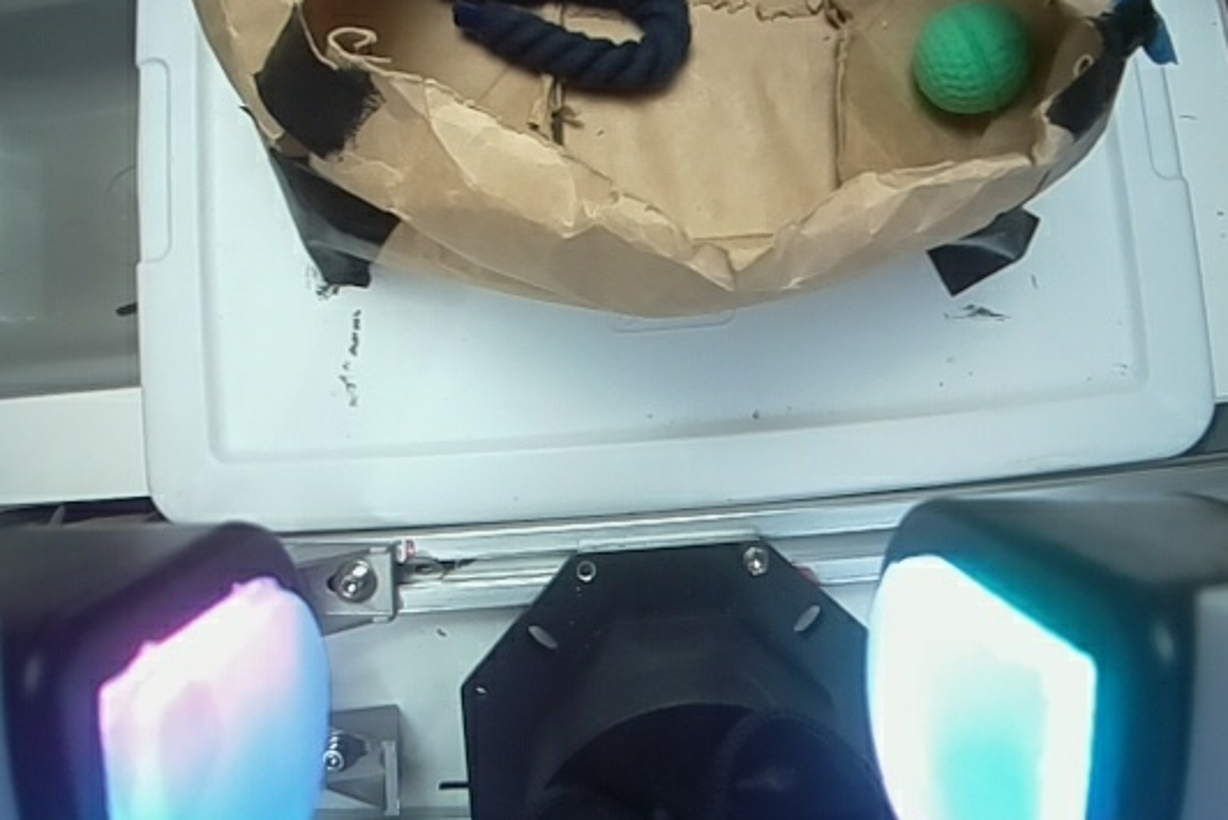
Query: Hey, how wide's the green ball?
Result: about 3.8 cm
